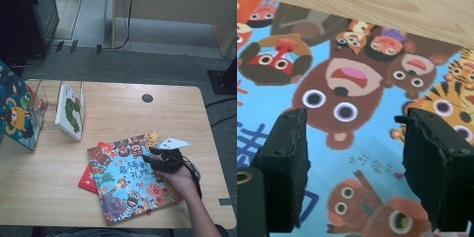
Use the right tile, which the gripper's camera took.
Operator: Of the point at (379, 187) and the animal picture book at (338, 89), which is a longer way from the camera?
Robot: My answer is the animal picture book at (338, 89).
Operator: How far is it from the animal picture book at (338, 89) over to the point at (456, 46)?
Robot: Roughly 7.0 cm.
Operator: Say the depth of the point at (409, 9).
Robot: That's 21.0 cm.
